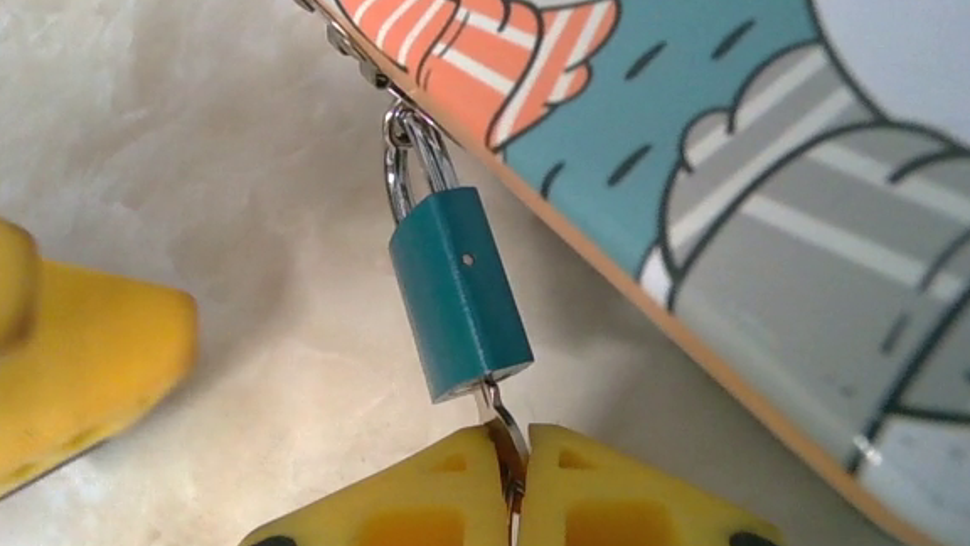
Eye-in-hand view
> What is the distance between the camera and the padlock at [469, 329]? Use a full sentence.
The padlock at [469, 329] appears at a camera distance of 83 mm.
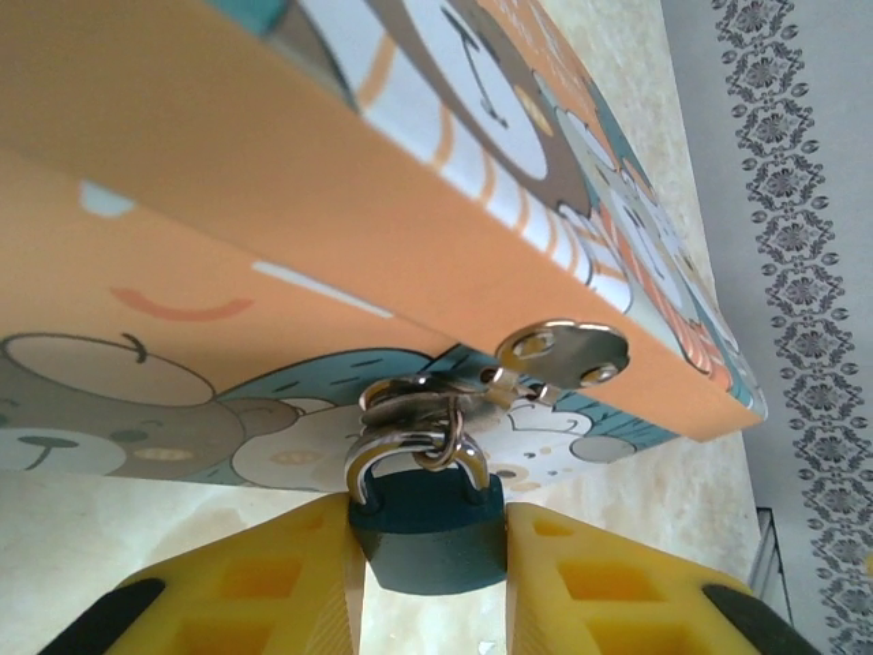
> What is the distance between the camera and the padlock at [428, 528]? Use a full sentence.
The padlock at [428, 528] appears at a camera distance of 79 mm.
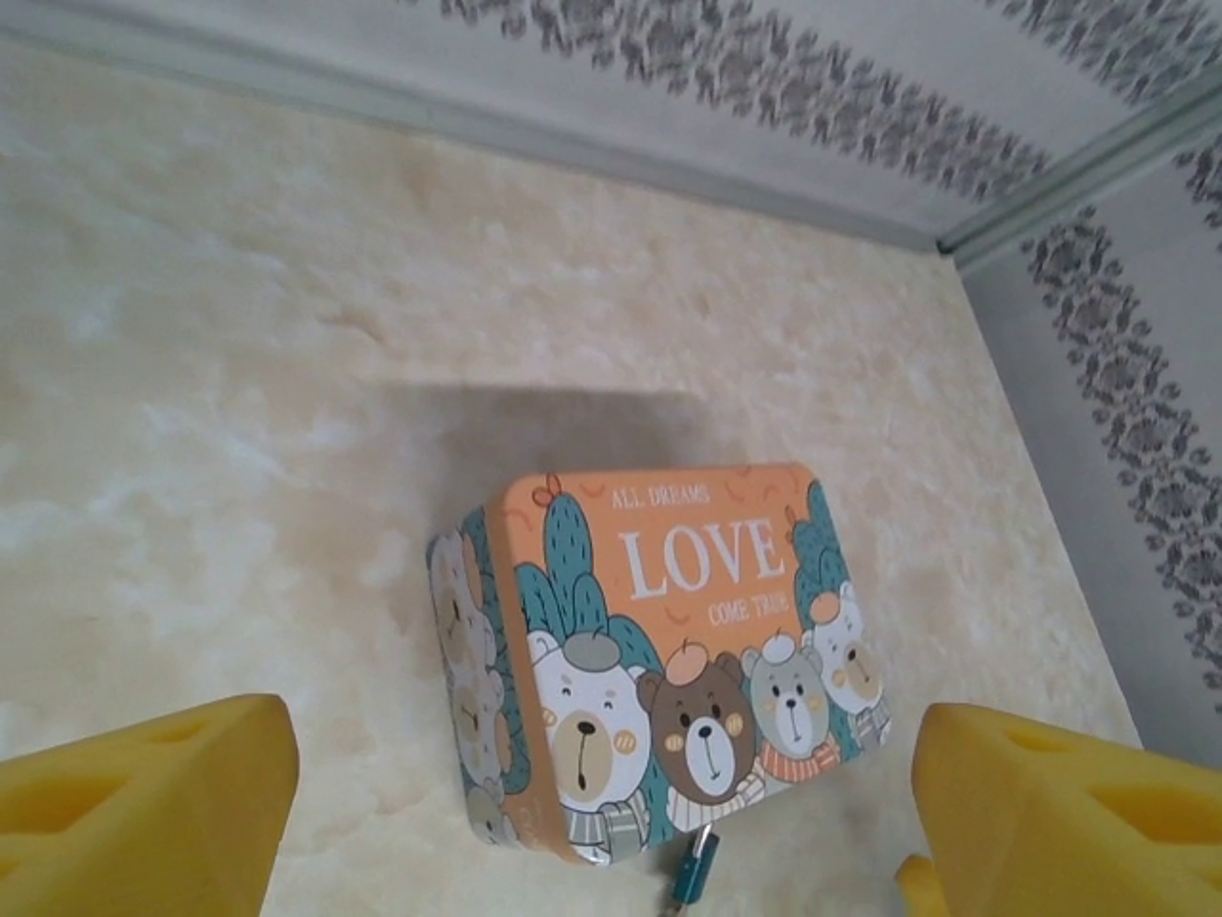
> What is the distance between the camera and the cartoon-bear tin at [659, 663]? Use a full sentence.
The cartoon-bear tin at [659, 663] appears at a camera distance of 269 mm.
